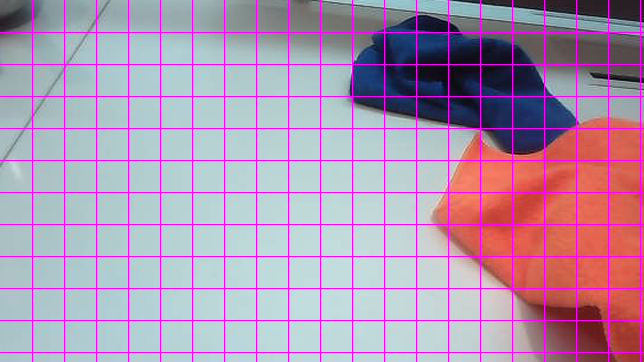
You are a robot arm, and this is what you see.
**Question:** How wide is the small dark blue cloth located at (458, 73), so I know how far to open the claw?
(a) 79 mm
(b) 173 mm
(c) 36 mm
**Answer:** a

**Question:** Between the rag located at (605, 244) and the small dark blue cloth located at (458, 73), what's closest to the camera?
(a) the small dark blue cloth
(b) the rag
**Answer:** b

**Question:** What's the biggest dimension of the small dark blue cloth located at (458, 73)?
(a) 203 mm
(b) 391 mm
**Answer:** a

